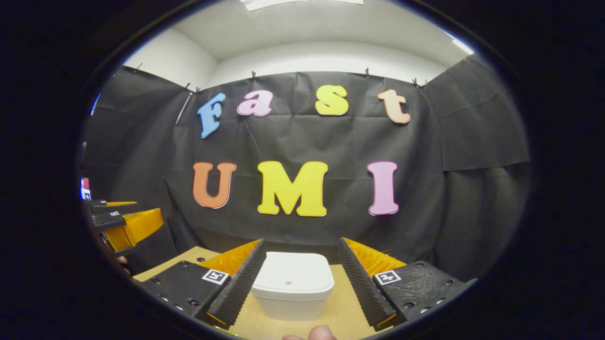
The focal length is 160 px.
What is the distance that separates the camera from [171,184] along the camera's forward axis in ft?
2.31

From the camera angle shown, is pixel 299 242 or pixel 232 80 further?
pixel 232 80

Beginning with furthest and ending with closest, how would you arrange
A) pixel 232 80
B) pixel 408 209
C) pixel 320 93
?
1. pixel 232 80
2. pixel 320 93
3. pixel 408 209

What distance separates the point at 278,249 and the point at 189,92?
134.3cm

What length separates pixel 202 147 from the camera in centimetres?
76.5

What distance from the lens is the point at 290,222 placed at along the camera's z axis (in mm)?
703

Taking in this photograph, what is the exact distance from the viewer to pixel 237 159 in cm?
74.4

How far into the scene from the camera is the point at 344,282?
21.23 inches

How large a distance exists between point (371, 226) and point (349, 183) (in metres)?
0.26

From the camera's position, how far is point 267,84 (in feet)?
2.50

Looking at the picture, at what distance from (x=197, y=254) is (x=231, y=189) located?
525mm

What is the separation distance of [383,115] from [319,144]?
15.82 inches

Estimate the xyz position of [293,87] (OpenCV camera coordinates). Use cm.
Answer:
(-3.9, -65.3, 74.1)

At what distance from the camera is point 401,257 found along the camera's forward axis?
2.106 feet

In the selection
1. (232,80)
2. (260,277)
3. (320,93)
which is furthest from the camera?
(232,80)

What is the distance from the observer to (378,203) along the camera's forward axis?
2.115ft

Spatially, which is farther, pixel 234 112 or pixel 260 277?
pixel 234 112

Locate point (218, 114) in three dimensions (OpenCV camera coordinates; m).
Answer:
(-0.507, -0.501, 0.769)

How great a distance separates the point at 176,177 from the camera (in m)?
0.71

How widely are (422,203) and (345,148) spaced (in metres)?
0.54

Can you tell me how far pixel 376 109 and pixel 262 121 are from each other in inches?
24.34

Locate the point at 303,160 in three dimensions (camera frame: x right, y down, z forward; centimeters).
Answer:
(1.5, -13.0, 70.8)

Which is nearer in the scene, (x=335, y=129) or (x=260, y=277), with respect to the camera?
(x=260, y=277)
